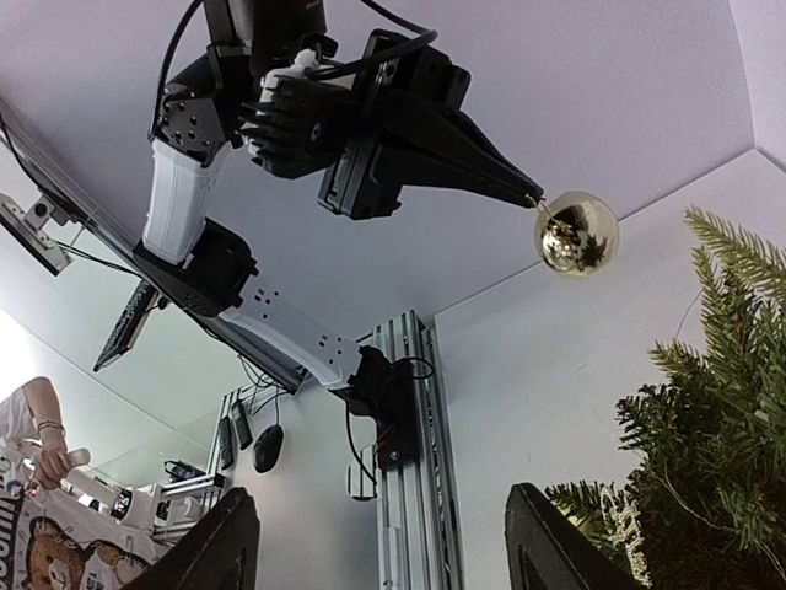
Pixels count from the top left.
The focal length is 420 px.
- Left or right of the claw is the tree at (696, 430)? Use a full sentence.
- To line up with the tree at (696, 430), the gripper must shift right.
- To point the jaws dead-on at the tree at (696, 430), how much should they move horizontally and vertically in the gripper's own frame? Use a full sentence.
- It's 14.4 cm right and 3.4 cm down in the gripper's frame.
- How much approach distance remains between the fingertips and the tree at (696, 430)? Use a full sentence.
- Along the tool axis, the tree at (696, 430) sits beyond the tool tip by 4.5 cm.
